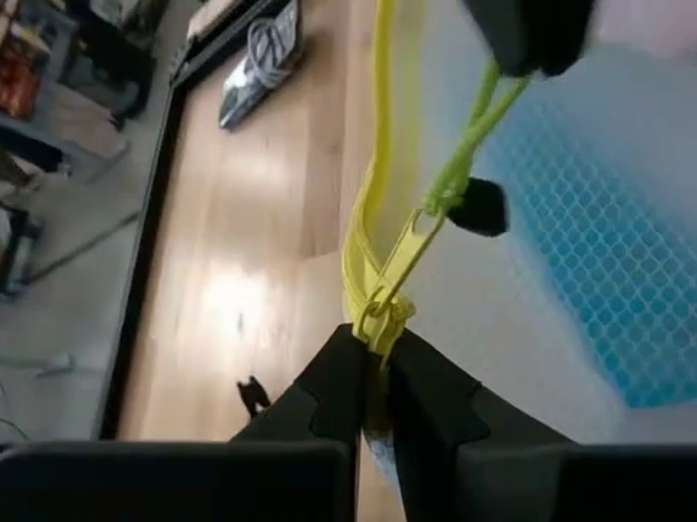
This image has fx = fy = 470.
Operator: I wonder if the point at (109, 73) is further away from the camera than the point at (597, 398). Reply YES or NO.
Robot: YES
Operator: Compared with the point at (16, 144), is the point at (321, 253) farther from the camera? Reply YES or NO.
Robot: NO
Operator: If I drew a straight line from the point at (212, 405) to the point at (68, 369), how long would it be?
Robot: 2.911 metres
